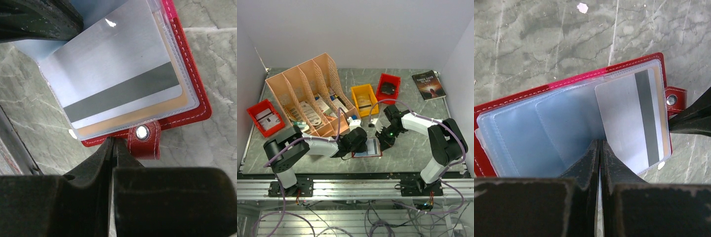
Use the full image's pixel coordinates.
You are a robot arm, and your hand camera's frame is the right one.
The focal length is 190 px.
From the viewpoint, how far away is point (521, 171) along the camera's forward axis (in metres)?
0.13

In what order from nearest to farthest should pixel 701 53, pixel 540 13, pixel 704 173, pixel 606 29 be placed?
pixel 540 13 → pixel 606 29 → pixel 701 53 → pixel 704 173

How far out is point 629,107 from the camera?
15.0 cm

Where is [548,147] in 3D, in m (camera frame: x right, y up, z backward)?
(-0.029, -0.020, -0.130)

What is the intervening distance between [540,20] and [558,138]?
0.08 metres

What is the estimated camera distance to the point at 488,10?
11.0 centimetres

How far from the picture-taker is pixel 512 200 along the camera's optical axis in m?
0.03

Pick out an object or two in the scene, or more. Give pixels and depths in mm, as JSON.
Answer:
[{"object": "red card holder", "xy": [519, 98], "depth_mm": 123}, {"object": "greyish credit card", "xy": [622, 118], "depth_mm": 150}]

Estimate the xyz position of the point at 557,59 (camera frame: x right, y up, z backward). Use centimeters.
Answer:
(-2.3, 4.0, -13.1)

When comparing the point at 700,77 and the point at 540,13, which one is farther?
the point at 700,77

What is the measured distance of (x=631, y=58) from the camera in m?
0.16

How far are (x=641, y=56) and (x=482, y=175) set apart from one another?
144 millimetres

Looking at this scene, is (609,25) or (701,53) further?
(701,53)

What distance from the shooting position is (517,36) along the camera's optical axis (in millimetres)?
118

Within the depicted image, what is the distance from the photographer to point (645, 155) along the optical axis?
0.548 feet

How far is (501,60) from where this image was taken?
4.61 inches

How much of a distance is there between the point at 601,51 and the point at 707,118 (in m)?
0.09
